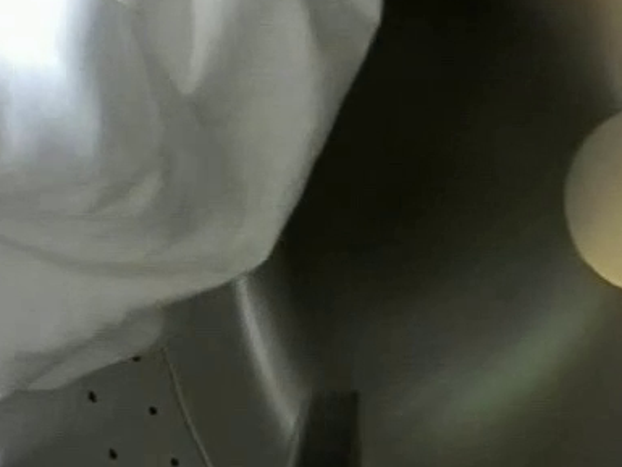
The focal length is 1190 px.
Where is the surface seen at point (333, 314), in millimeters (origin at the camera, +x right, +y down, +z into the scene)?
(11, 38, 561)

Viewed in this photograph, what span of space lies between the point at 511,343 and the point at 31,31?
30.1 cm

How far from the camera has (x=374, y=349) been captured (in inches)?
21.82

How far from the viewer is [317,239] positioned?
567mm

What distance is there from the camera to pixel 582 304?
0.513 meters

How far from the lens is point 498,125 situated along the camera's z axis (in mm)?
532

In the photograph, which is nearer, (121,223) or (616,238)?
(121,223)

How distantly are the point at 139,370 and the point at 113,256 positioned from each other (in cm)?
21.6

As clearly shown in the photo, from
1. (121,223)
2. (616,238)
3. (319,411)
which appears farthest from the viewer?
(616,238)

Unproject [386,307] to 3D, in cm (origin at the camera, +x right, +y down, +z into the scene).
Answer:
(3.6, 3.5, 55.2)

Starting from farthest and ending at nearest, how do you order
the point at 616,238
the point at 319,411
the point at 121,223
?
the point at 616,238 > the point at 121,223 > the point at 319,411

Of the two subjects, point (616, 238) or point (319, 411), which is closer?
point (319, 411)

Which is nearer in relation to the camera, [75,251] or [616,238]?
[75,251]

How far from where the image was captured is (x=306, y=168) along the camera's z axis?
36.3cm

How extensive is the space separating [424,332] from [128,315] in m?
0.213

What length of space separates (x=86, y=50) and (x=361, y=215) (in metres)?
0.276

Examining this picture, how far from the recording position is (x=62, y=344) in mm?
359

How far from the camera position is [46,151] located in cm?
28.6

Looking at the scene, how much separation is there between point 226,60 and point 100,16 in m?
0.052

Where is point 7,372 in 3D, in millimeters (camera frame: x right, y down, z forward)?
(-88, 41, 360)

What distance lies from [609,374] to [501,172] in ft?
0.339

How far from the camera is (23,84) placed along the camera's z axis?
279mm

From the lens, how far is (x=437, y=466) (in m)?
0.537
